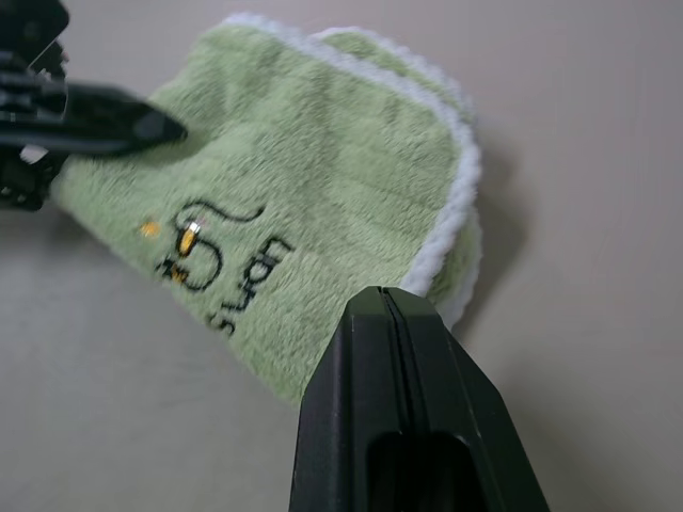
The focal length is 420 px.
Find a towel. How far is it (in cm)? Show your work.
Position in the image: (318, 184)
Endpoints: (196, 317), (420, 57)
Apparent span = sqrt((420 - 196)**2 + (317 - 57)**2) = 343 px
Real span ~ 14.0 cm
Depth = focal length * real span / apparent span = 420 * 14.0 / 343 = 17.1 cm
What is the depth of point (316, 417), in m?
0.063
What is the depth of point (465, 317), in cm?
15.4
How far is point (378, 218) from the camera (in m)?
0.153
